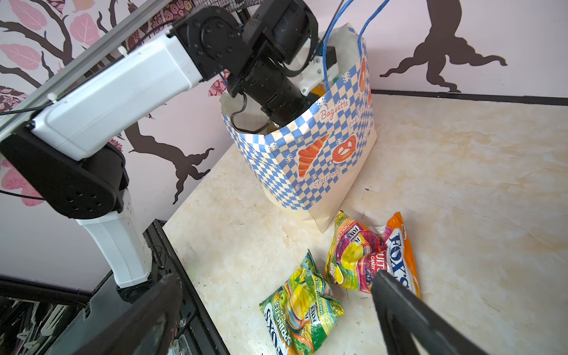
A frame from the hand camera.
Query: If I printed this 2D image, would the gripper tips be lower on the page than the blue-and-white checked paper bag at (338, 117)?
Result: Yes.
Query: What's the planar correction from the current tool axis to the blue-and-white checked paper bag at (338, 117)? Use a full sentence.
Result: The sideways and vertical offset from the gripper's axis to the blue-and-white checked paper bag at (338, 117) is 91 mm right and 21 mm up.
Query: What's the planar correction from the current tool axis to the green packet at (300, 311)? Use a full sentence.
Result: The sideways and vertical offset from the gripper's axis to the green packet at (300, 311) is 44 mm right and 259 mm down.
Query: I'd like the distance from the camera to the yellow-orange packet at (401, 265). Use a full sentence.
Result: The z-distance from the camera to the yellow-orange packet at (401, 265) is 307 mm.
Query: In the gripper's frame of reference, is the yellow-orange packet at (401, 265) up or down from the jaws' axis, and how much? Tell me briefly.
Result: It's 176 mm down.
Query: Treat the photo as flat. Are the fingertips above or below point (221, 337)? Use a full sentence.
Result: In the photo, the fingertips are above point (221, 337).
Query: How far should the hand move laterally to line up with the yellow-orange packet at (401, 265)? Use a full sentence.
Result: The lateral shift required before the jaws line up with the yellow-orange packet at (401, 265) is 196 mm right.
